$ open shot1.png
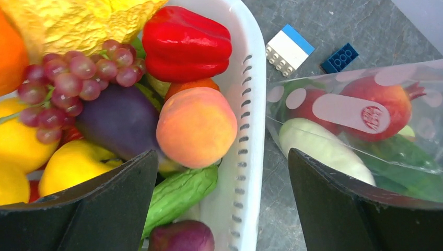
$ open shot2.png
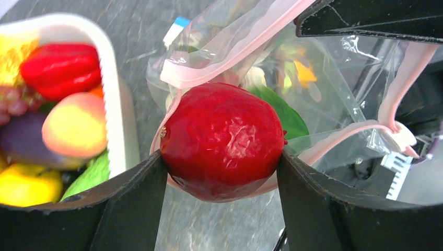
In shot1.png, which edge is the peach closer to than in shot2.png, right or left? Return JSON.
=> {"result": "right"}
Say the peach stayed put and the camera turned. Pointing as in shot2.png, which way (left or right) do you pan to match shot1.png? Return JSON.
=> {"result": "left"}
